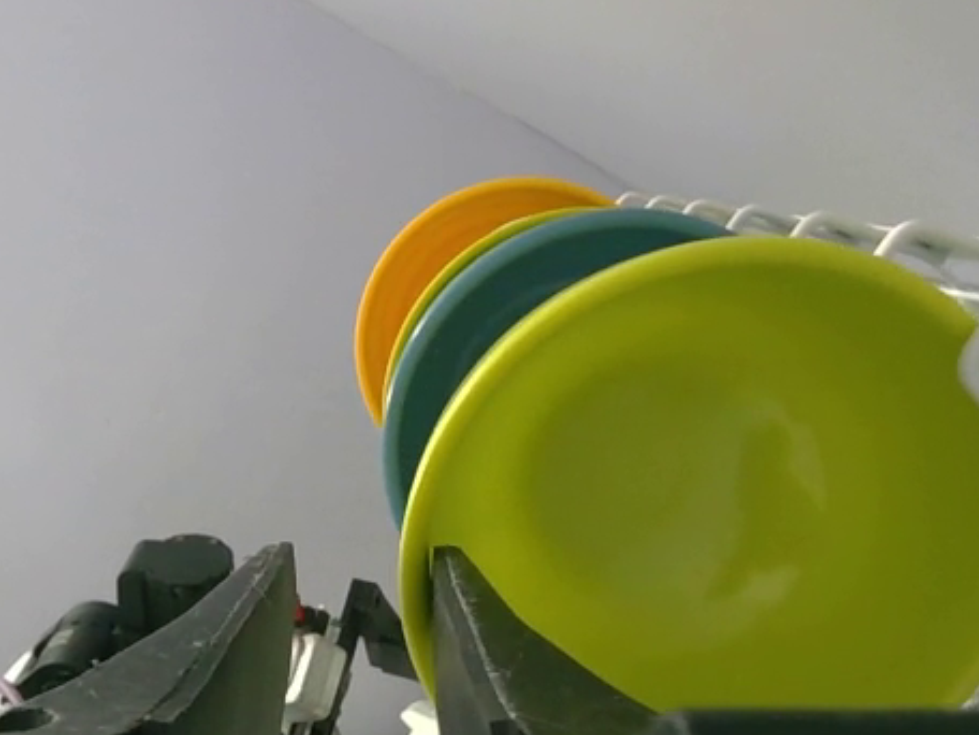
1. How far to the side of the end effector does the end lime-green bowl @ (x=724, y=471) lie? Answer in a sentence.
In the left-right direction, the end lime-green bowl @ (x=724, y=471) is displaced from the claw by 7.8 centimeters to the right.
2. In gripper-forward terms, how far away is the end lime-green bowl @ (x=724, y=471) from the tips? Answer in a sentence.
Along where the gripper points, the separation between its tips and the end lime-green bowl @ (x=724, y=471) is 3.4 centimeters.
